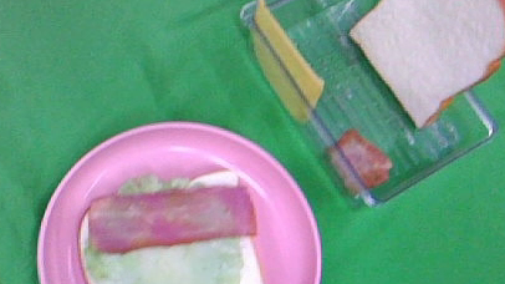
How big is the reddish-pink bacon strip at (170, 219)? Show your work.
Real span ≈ 12.5 cm
Edges: (88, 226), (254, 212)
Apparent span = √((254 - 88)² + (226 - 212)²) = 167 px
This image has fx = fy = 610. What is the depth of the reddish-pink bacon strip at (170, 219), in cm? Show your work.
Depth = focal length × real span / apparent span = 610 × 12.5 / 167 = 45.7 cm
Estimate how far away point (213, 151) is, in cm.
49.1
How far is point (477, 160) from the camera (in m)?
0.555
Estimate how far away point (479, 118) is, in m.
0.516
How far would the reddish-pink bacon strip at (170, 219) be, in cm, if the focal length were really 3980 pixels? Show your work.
Depth = focal length × real span / apparent span = 3980 × 12.5 / 167 = 297.9 cm
